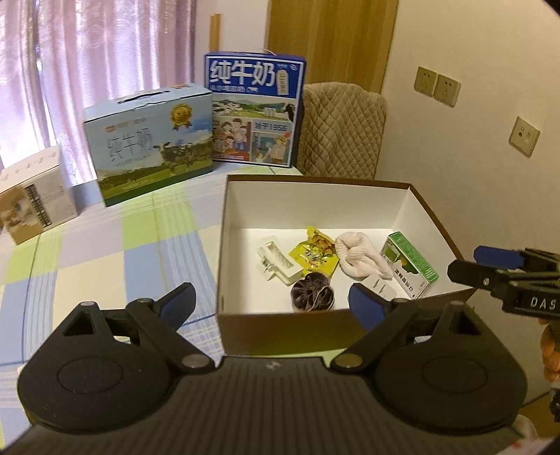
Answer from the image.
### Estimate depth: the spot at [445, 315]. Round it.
0.07m

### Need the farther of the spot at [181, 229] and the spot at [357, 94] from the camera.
the spot at [357, 94]

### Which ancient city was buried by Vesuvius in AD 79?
Pompeii

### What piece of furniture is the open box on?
Table

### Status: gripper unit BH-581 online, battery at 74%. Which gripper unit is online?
The gripper unit online is BH-581.

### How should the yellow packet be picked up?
Pinch it gently by an edge so that it doesn't get crushed or torn.

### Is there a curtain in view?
Yes, a sheer curtain hangs at the upper left.

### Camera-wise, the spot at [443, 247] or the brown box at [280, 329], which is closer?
the brown box at [280, 329]

